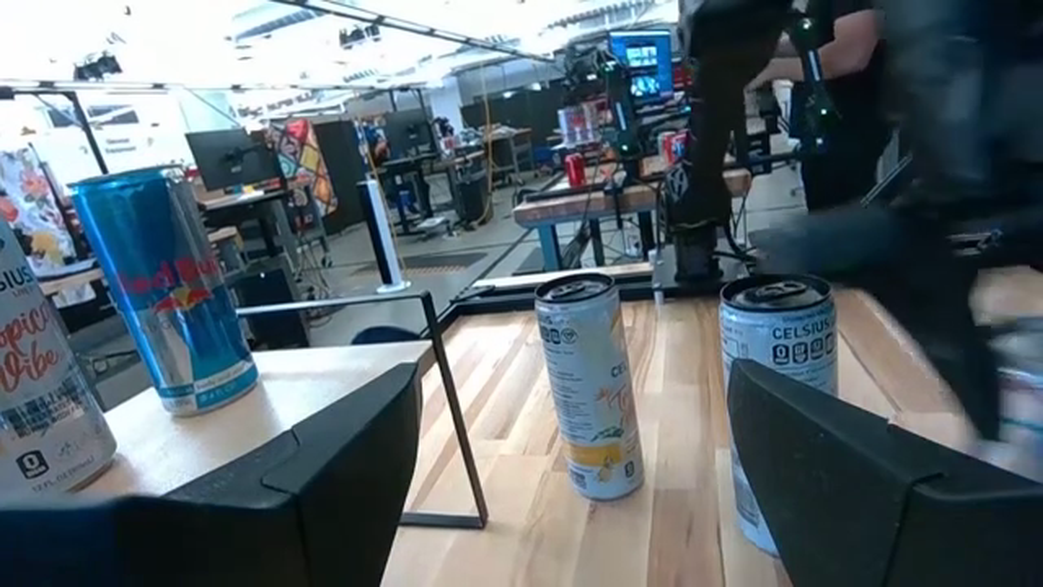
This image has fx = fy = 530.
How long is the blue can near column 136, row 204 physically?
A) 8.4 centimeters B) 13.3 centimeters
B
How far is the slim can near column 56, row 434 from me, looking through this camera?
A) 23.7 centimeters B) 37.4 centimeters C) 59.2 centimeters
A
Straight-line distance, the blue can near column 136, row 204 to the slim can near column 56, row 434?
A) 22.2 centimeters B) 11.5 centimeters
B
